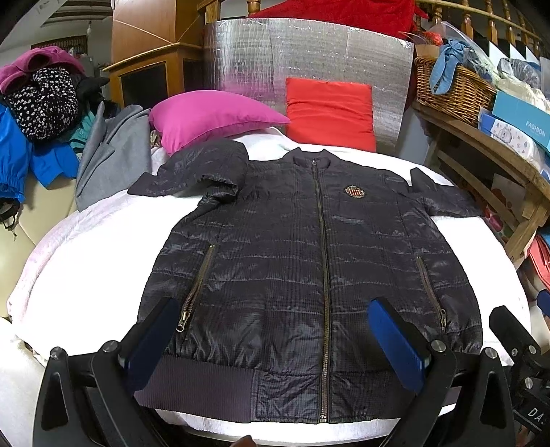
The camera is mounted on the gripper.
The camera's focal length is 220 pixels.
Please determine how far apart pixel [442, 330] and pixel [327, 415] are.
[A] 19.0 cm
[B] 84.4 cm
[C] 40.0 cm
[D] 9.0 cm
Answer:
[A]
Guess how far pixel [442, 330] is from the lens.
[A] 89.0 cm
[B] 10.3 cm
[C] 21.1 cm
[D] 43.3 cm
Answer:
[C]
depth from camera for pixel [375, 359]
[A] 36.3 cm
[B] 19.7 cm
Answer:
[B]
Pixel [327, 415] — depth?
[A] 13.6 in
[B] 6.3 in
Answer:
[B]
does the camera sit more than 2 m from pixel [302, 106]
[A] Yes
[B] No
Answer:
[B]
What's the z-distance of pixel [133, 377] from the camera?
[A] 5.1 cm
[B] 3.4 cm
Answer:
[A]
